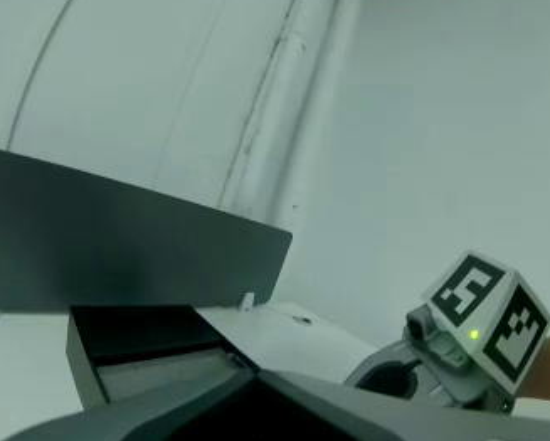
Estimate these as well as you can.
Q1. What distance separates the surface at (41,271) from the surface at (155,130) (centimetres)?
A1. 36.4 cm

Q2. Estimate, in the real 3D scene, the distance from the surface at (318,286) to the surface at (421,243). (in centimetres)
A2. 37.9 cm

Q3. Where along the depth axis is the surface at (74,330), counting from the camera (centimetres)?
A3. 23.1 cm

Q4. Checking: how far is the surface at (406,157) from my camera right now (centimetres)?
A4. 81.6 cm

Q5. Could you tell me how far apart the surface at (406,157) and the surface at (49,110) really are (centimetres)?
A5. 96.4 cm

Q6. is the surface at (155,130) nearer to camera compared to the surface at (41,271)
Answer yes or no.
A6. No

